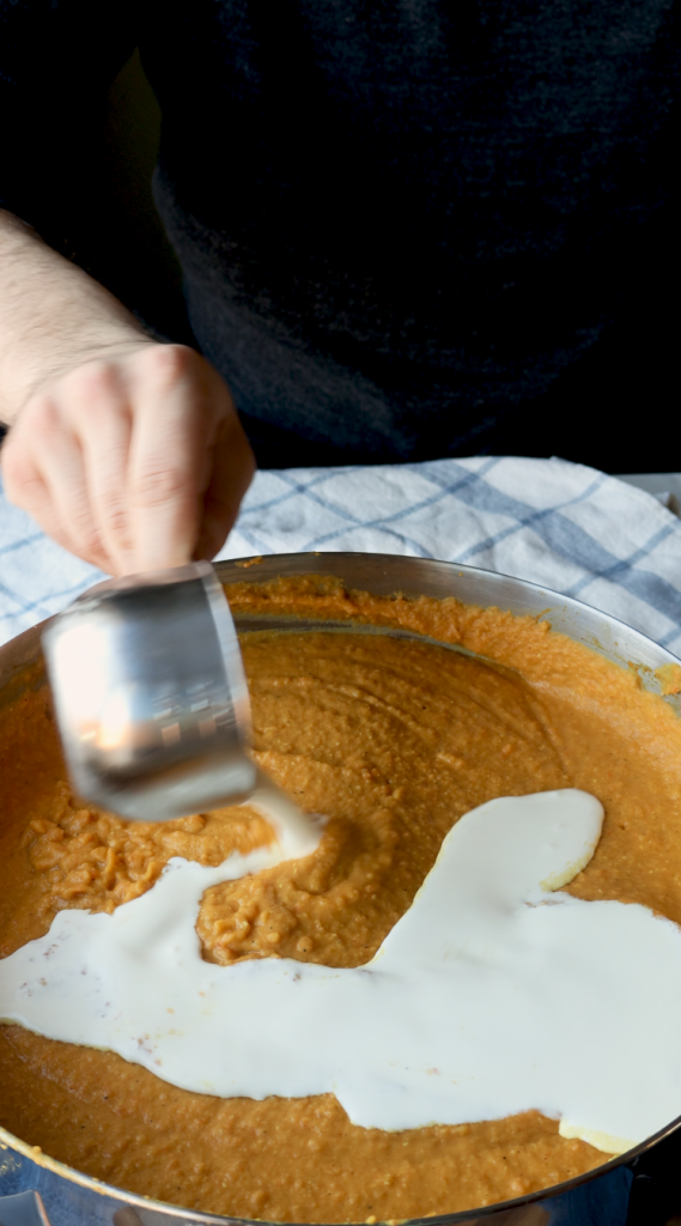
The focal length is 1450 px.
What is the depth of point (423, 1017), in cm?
52.7
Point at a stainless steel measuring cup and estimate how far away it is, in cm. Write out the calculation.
Position in the image: (151, 695)
Edges: (134, 576), (172, 817)
Size in the image = √((172 − 134)² + (817 − 576)²) = 244 px
Physical size ≈ 8.0 cm
Depth = focal length × physical size ÷ size in the image = 1450 × 8.0 ÷ 244 = 47.5 cm
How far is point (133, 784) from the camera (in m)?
0.476
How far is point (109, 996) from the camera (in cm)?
53.4
